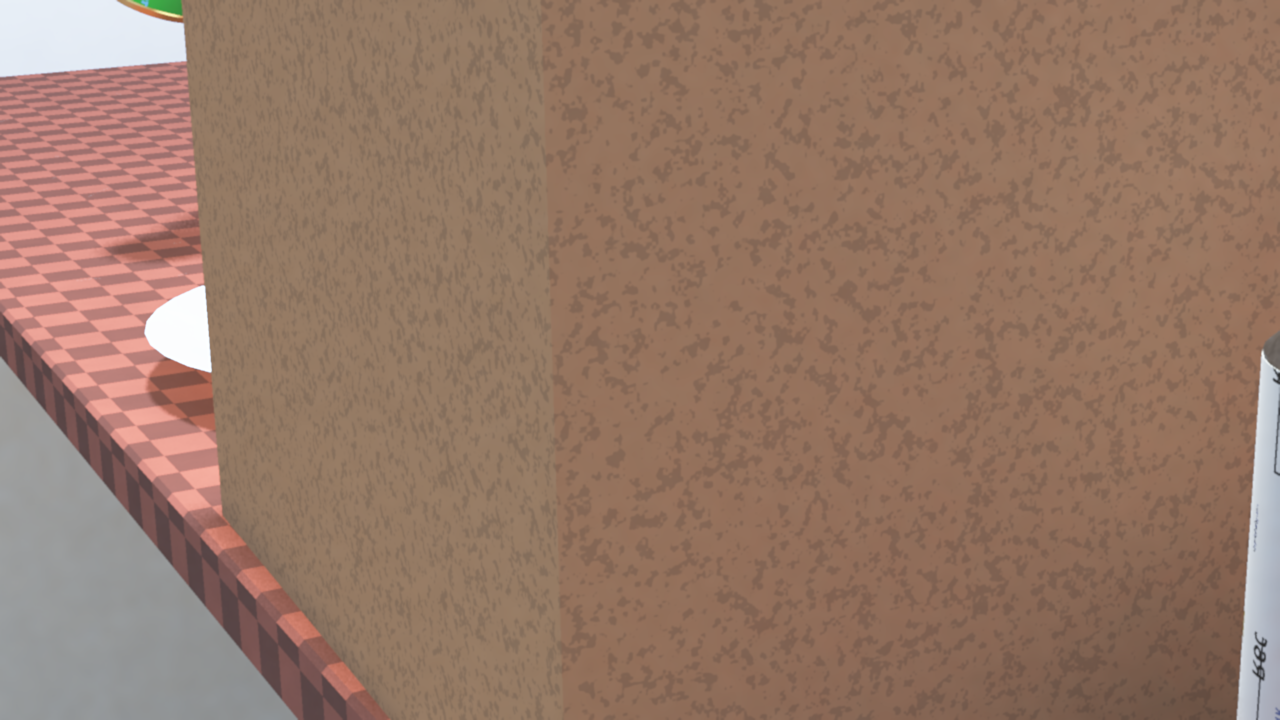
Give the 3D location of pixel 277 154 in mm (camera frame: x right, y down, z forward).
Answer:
(-103, -58, 600)

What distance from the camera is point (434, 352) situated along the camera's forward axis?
1.635ft

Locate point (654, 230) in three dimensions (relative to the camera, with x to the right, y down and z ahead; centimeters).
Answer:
(0.3, -2.7, 43.4)

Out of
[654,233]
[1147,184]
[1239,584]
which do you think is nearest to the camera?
[654,233]

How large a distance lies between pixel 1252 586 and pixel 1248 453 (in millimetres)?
77

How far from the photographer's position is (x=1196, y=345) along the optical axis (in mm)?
504

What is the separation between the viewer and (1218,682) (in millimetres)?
536

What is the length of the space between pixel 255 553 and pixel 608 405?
0.935 ft

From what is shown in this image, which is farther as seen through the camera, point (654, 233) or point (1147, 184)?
point (1147, 184)

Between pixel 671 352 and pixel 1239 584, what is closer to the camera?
pixel 671 352

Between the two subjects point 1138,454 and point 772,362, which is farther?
point 1138,454

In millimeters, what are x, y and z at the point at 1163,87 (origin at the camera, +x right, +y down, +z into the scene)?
(119, -62, 481)

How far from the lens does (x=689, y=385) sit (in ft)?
1.47

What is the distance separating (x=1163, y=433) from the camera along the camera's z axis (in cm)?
50.7

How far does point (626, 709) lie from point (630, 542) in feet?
0.13

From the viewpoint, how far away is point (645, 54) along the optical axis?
423 millimetres

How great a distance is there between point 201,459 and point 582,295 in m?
0.39

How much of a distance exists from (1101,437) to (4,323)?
2.130 ft

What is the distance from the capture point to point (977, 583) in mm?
494

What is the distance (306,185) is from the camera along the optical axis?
0.58 m

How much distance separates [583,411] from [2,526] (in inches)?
57.71

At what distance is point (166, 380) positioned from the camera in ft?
2.90

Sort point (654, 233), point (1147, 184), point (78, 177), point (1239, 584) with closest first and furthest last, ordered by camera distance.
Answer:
point (654, 233), point (1147, 184), point (1239, 584), point (78, 177)
